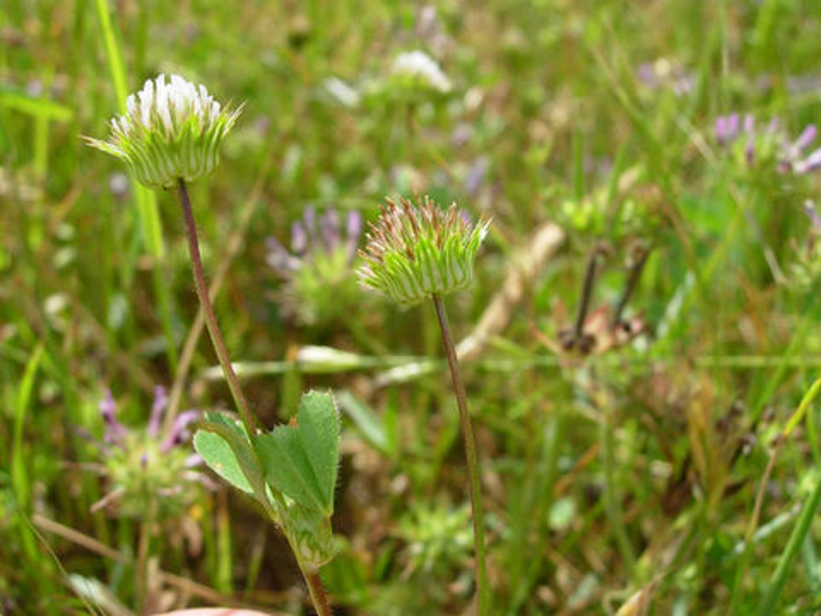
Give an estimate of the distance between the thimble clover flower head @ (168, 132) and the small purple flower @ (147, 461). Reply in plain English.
A string stretched from the thimble clover flower head @ (168, 132) to the small purple flower @ (147, 461) would measure 7.1 cm.
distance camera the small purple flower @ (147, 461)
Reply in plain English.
The distance from the camera to the small purple flower @ (147, 461) is 19.4 cm.
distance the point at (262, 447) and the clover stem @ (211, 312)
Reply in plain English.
From the point at (262, 447) to the clover stem @ (211, 312) it is 1.5 cm.
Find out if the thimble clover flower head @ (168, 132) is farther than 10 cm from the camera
Yep.
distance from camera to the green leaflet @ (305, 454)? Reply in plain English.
The estimated depth of the green leaflet @ (305, 454) from the camera is 14.2 cm.
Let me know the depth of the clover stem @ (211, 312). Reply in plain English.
The camera is separated from the clover stem @ (211, 312) by 13.6 cm.
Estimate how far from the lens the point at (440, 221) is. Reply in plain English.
In this image, the depth of the point at (440, 221) is roughly 14.2 cm.
